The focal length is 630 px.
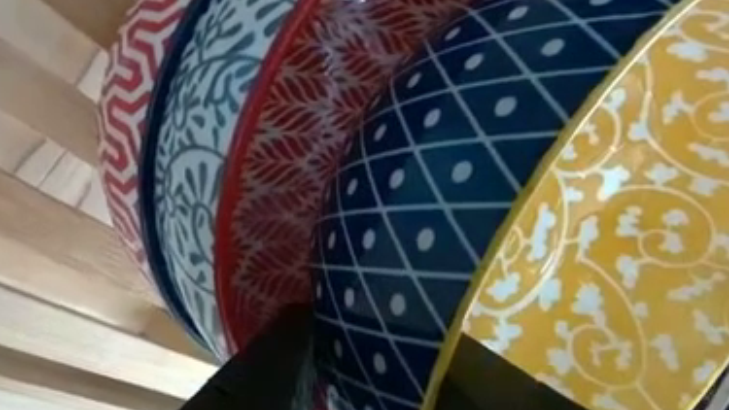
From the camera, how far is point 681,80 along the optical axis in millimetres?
139

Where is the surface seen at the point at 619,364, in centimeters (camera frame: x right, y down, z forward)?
(6.0, 3.8, 15.5)

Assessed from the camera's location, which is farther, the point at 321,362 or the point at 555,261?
the point at 555,261

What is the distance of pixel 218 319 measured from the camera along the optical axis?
4.16 inches

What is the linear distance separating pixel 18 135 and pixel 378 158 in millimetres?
104

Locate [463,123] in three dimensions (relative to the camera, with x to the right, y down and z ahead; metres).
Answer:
(0.013, -0.011, 0.087)

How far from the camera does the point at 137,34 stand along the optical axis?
0.119 meters

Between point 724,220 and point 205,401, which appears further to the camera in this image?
point 724,220

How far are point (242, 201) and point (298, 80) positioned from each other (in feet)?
0.068

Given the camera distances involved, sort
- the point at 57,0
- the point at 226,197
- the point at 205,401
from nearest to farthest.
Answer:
the point at 205,401
the point at 226,197
the point at 57,0

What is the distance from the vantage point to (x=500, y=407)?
0.069 meters

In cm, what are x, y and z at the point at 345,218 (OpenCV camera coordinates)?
(-0.3, 0.2, 9.6)

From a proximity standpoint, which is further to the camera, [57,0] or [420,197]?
[57,0]

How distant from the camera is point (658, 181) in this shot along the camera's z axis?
0.154 m

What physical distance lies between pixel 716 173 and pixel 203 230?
116 mm

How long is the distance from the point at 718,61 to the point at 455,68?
0.231 feet

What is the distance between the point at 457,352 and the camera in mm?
85

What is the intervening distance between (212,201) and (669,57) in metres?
0.098

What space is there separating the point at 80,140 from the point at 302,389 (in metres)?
0.112

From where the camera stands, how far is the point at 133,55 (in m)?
0.118

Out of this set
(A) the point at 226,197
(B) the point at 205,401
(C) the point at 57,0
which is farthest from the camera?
(C) the point at 57,0

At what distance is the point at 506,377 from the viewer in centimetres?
7.7

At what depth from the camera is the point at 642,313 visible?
0.157m
